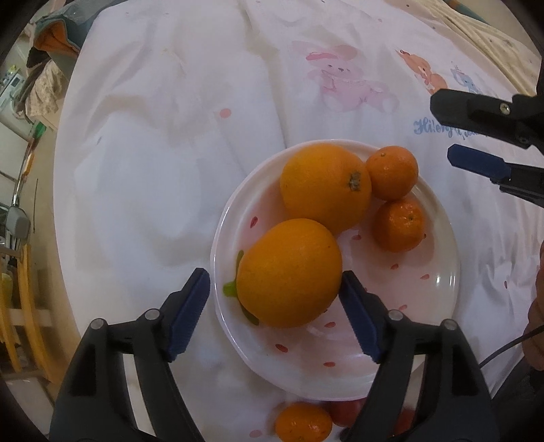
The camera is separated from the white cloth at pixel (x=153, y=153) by 16 centimetres.
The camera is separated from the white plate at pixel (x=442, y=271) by 13 centimetres.
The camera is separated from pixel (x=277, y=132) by 17 centimetres.
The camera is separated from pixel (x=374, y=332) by 6 centimetres.
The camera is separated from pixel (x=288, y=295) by 10 centimetres.
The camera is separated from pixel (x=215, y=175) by 16 centimetres.
